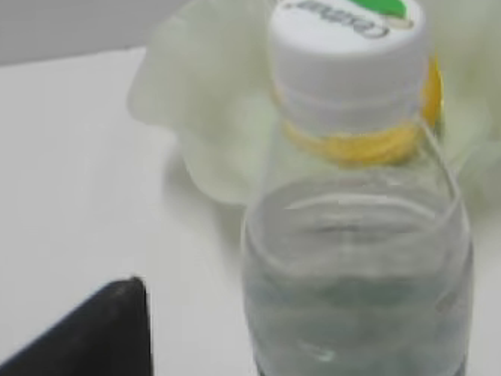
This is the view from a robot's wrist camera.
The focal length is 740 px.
(1) What distance lies between the bottle and the tips of the gripper?
A) 0.058 meters B) 0.038 meters
Solution: B
